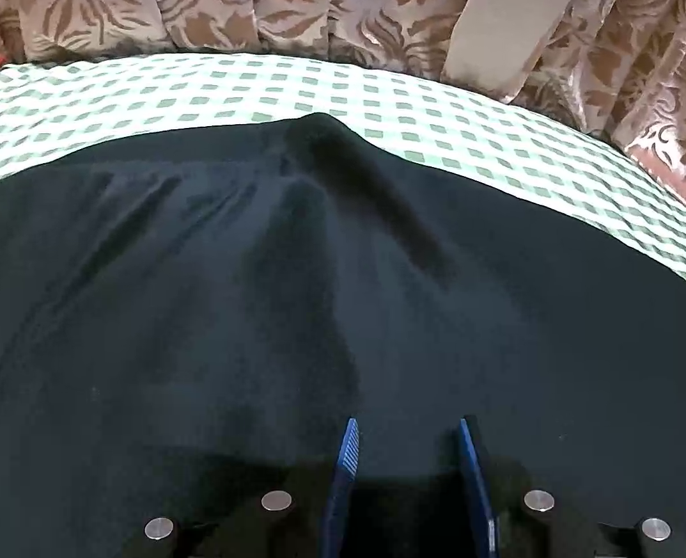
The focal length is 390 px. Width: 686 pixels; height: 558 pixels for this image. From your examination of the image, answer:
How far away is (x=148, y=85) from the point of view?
301mm

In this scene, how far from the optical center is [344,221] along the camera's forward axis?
0.18 m

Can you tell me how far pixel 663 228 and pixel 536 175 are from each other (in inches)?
7.47

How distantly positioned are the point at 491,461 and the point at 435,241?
0.10 m

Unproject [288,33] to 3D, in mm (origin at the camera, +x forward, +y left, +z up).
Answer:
(366, 70, 265)

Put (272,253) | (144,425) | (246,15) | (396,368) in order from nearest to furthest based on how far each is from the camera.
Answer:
(144,425) < (396,368) < (272,253) < (246,15)

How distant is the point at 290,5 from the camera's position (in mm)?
333

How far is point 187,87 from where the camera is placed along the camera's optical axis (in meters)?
0.30

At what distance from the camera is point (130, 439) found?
0.10 meters

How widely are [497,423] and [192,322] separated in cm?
11.6

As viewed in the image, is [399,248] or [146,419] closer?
[146,419]

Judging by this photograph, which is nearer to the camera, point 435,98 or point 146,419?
point 146,419

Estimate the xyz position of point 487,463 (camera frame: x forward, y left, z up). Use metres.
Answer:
(0.085, -0.035, -0.046)

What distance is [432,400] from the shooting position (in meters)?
0.13

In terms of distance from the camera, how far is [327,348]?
0.447ft

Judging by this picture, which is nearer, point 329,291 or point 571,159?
point 329,291

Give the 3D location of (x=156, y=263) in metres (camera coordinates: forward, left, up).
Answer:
(0.149, 0.076, 0.008)

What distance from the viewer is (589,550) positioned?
0.05 meters

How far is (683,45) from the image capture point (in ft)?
0.89

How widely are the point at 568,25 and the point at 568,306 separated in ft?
1.18

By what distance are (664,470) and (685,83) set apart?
0.51 m

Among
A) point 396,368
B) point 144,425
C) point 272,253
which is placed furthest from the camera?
point 272,253
